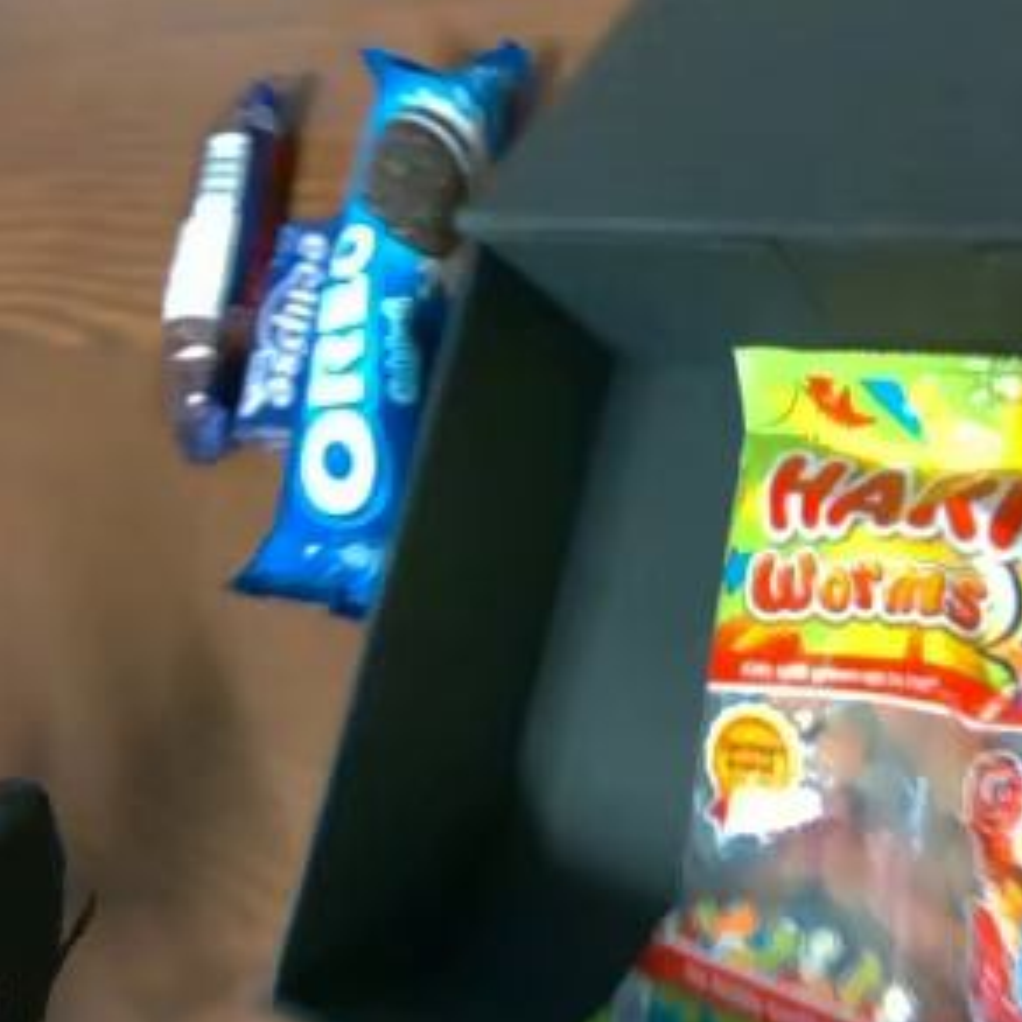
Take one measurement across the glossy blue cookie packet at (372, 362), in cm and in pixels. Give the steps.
True span ≈ 16.6 cm
Opposite edges: (314, 599), (444, 72)
Apparent span = √((444 − 314)² + (599 − 72)²) = 543 px
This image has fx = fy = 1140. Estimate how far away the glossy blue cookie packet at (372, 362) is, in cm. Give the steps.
Distance from the camera = focal length × true span ÷ apparent span = 1140 × 16.6 ÷ 543 = 34.9 cm
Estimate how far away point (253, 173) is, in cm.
41.4
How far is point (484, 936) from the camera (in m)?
0.294
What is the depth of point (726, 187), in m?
0.245
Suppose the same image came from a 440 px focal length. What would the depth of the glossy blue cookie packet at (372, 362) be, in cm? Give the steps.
Distance from the camera = focal length × true span ÷ apparent span = 440 × 16.6 ÷ 543 = 13.5 cm
